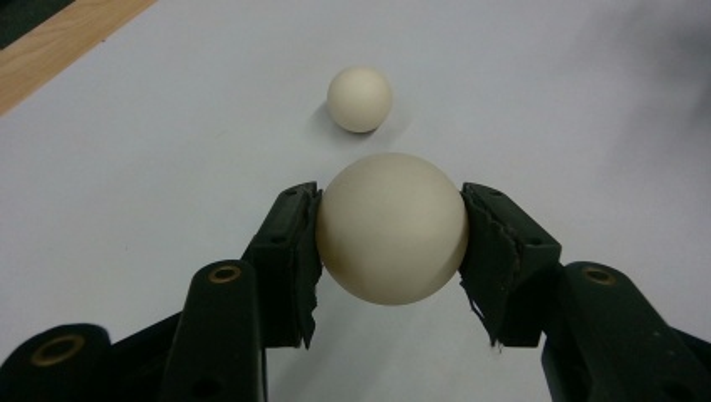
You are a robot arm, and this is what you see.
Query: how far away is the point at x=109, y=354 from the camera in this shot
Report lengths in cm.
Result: Approximately 6.0 cm
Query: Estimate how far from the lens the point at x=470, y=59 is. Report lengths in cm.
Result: Approximately 26.3 cm
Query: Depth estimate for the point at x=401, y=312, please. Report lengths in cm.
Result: Approximately 18.9 cm
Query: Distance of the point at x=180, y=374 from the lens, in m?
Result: Approximately 0.050 m
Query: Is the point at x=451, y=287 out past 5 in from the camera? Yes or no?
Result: Yes
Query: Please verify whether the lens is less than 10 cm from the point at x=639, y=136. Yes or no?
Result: No
